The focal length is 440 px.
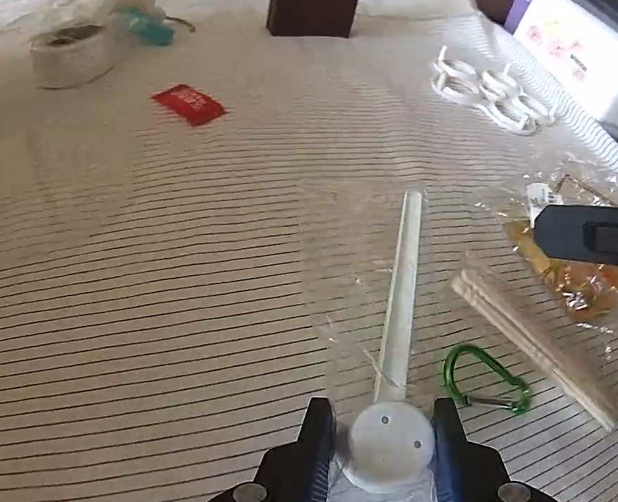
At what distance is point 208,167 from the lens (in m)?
0.205

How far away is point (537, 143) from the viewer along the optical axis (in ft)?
0.930

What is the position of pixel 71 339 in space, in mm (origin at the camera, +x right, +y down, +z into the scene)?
(-86, 28, 138)

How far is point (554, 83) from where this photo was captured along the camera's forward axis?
0.339 m

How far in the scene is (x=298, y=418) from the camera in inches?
5.22

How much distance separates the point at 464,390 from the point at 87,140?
0.718ft

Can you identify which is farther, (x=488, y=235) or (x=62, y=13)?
(x=62, y=13)

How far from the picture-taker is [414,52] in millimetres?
346

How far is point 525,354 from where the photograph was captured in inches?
6.32

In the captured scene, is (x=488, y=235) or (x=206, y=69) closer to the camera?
(x=488, y=235)

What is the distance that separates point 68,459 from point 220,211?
117 mm

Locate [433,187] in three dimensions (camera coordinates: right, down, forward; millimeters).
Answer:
(64, -34, 221)

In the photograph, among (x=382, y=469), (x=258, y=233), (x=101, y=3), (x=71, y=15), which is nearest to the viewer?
(x=382, y=469)

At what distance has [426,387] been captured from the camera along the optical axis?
146 mm

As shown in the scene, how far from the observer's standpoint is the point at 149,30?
11.09 inches

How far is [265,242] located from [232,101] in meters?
0.113

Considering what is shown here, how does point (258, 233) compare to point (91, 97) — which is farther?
point (91, 97)

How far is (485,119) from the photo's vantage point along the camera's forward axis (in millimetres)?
289

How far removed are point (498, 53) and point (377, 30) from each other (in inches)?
5.22

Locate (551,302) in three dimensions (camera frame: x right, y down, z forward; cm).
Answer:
(11.3, 2.2, 18.2)

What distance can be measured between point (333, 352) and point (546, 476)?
0.303ft

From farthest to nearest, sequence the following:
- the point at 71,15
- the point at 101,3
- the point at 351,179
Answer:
1. the point at 71,15
2. the point at 101,3
3. the point at 351,179

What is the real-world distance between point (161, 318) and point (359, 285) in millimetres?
77
